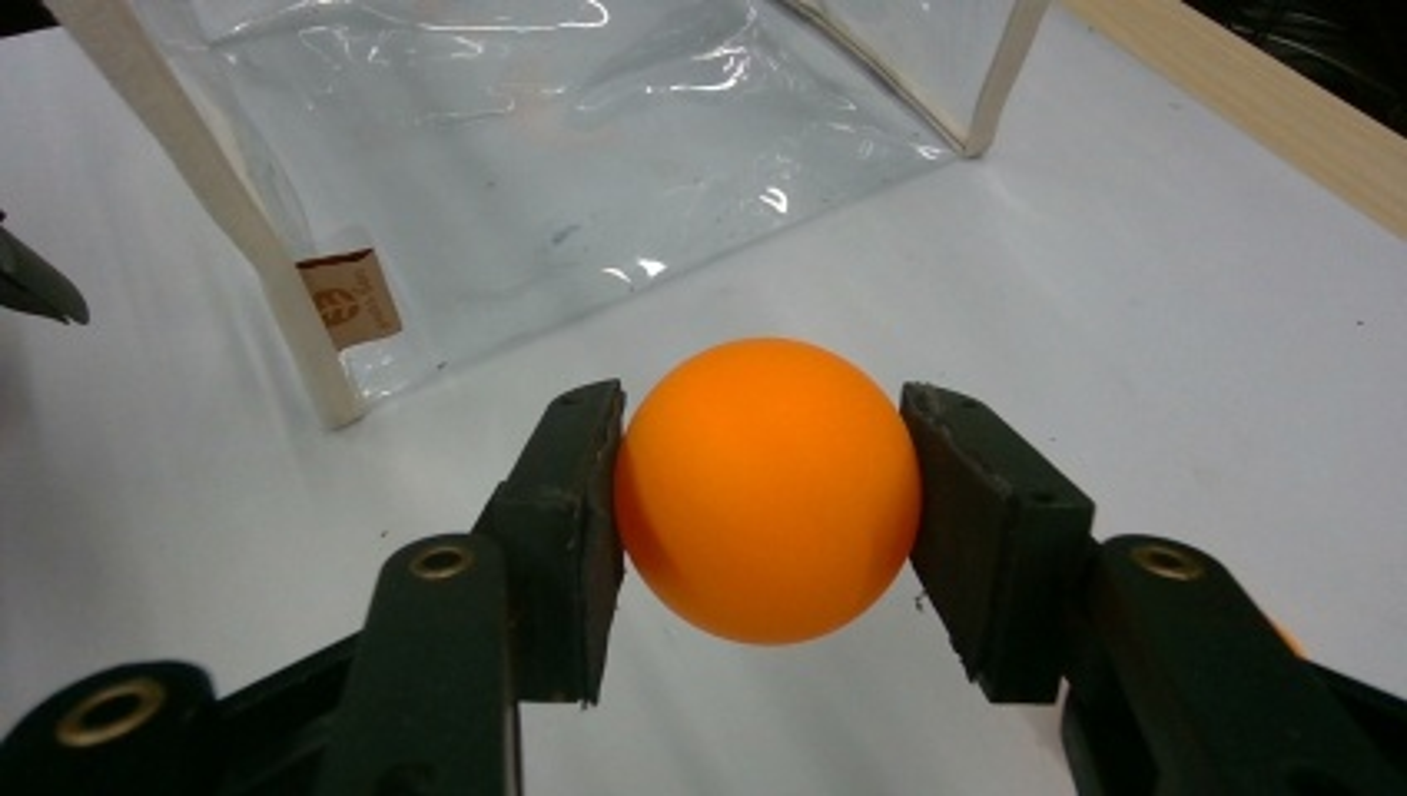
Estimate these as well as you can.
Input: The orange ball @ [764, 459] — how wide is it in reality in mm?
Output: Approximately 33 millimeters
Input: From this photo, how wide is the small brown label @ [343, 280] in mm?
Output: Approximately 17 millimeters
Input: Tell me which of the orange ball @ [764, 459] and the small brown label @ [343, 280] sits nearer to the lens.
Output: The orange ball
